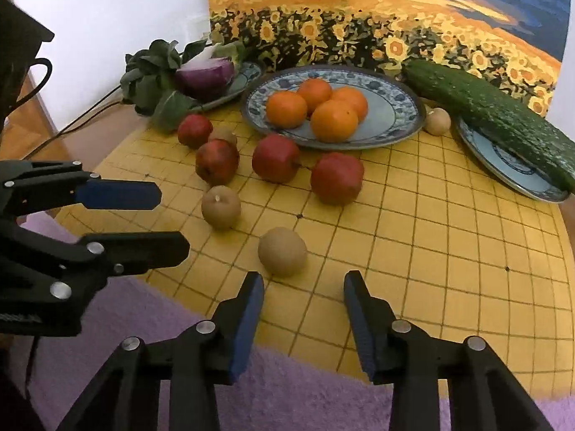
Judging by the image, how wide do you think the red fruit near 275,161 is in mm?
About 31 mm.
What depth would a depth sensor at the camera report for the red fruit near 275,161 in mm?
About 158 mm.
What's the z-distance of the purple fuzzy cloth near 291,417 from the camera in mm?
About 83 mm.
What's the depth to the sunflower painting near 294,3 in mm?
About 247 mm.
